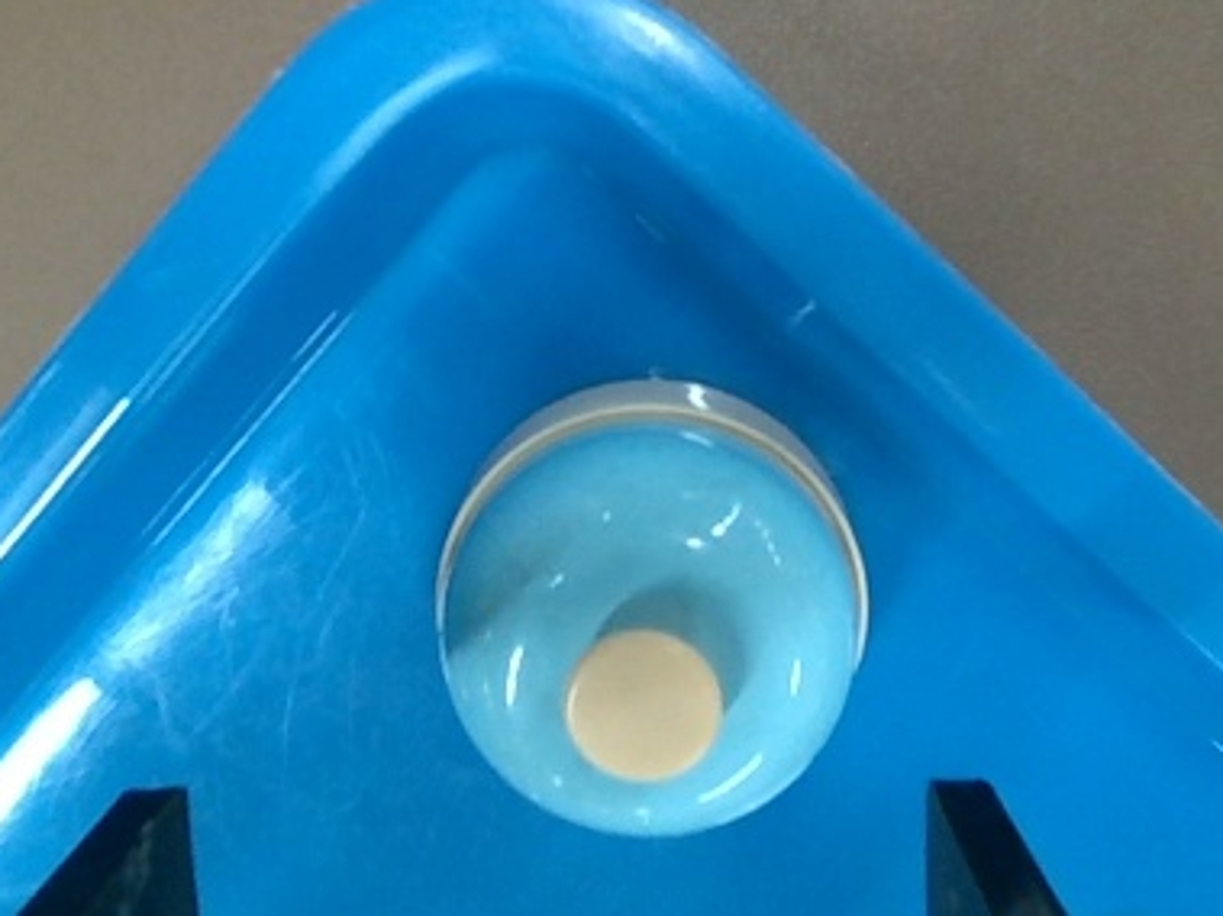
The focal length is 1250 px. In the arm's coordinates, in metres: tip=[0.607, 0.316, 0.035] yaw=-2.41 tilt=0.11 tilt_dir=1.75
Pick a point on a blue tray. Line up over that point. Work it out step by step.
Blue tray: at (88, 546)
Spot straight below the gripper: (561, 788)
Error right in the image ≈ -0.069 m
Error up in the image ≈ 0.028 m
Image right, in the arm's axes = (cos(yaw), sin(yaw)) = (cos(-2.41), sin(-2.41)) = (-0.744, -0.668)
Image up, in the arm's axes = (-sin(yaw), cos(yaw)) = (0.668, -0.744)
Move = error right × image right + error up × image up = -0.069 × (-0.744, -0.668) + 0.028 × (0.668, -0.744) = (0.070, 0.025) m
Goal = tip + move = (0.607, 0.316) + (0.070, 0.025) = (0.677, 0.341) m
Distance to move = √(0.070² + 0.025²) = 0.074 m
Lined up before the move (within 0.02 m)? 0.074 ≥ 0.02, so no
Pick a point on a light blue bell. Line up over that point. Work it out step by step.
Light blue bell: at (646, 607)
Spot straight below the gripper: (561, 788)
Error right in the image ≈ 0.012 m
Error up in the image ≈ 0.027 m
Image right, in the arm's axes = (cos(yaw), sin(yaw)) = (cos(-2.41), sin(-2.41)) = (-0.744, -0.668)
Image up, in the arm's axes = (-sin(yaw), cos(yaw)) = (0.668, -0.744)
Move = error right × image right + error up × image up = 0.012 × (-0.744, -0.668) + 0.027 × (0.668, -0.744) = (0.009, -0.028) m
Goal = tip + move = (0.607, 0.316) + (0.009, -0.028) = (0.616, 0.288) m
Distance to move = √(0.009² + (-0.028)²) = 0.029 m
Lined up before the move (within 0.02 m)? 0.029 ≥ 0.02, so no
